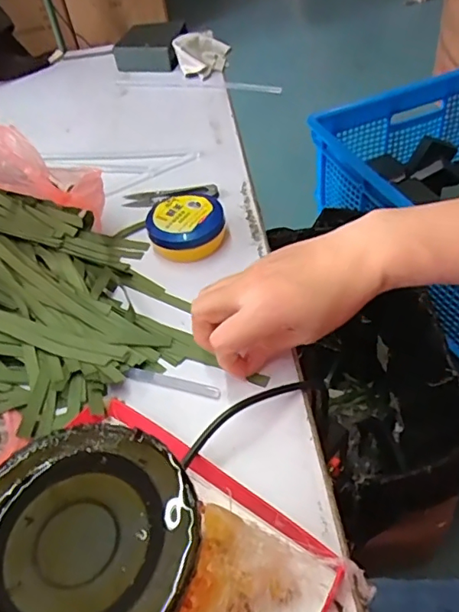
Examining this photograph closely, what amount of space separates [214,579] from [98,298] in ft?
0.880

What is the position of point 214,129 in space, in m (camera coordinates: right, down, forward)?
(-0.018, -0.222, 0.655)

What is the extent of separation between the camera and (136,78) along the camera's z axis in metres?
0.778

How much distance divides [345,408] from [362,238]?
76.5cm

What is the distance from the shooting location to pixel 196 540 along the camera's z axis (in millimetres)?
245

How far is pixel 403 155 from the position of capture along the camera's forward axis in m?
1.212

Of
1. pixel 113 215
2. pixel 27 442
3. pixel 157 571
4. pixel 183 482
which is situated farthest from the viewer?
pixel 113 215

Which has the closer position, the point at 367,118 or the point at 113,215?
the point at 113,215

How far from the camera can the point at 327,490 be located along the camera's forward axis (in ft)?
1.085

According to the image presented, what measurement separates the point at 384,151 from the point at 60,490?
1127 millimetres

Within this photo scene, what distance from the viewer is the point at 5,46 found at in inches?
31.51

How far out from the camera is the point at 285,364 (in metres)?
0.402

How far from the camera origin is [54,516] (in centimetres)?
26.5

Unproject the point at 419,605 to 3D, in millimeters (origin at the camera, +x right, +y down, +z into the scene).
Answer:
(140, 221, 382)

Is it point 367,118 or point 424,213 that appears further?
point 367,118

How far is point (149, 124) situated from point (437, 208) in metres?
0.446

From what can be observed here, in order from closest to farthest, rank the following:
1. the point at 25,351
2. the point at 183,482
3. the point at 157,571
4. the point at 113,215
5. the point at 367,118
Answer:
the point at 157,571 → the point at 183,482 → the point at 25,351 → the point at 113,215 → the point at 367,118

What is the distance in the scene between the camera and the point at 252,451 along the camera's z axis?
0.357 metres

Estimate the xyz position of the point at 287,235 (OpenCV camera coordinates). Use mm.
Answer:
(106, -129, 955)

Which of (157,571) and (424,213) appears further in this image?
(424,213)

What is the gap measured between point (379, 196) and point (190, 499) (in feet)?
2.547

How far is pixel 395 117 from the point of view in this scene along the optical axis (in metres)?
1.166

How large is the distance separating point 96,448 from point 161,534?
5.9 cm
